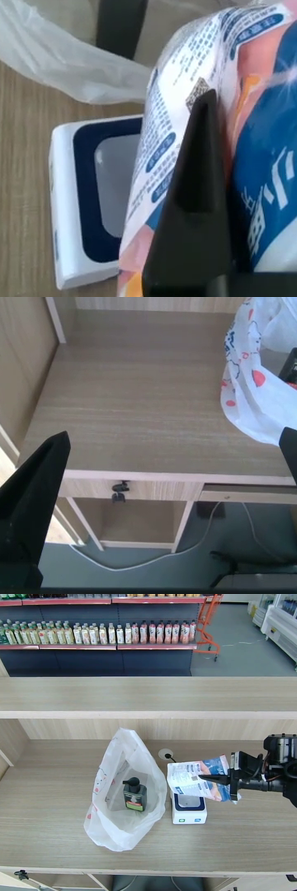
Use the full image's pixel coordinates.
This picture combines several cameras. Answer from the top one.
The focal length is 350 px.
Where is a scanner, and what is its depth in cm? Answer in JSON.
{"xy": [99, 201], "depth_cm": 19.8}
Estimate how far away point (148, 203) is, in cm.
12.5
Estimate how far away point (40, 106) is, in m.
0.27
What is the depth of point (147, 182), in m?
0.13
